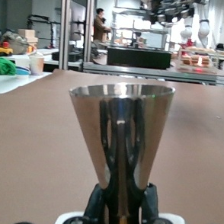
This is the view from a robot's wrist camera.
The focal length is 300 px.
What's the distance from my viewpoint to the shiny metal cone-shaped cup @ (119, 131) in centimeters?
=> 11.4
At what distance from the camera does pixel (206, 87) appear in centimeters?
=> 147.3
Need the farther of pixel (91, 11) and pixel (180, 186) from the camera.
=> pixel (91, 11)
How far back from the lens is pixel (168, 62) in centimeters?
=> 221.3
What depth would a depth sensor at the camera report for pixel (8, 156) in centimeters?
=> 50.6
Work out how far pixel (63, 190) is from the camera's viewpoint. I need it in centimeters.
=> 41.3
